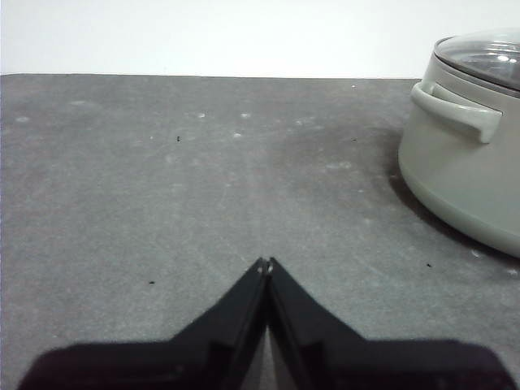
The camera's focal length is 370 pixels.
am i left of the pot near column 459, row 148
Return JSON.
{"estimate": true}
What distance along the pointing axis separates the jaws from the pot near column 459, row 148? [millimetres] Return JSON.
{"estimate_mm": 169}
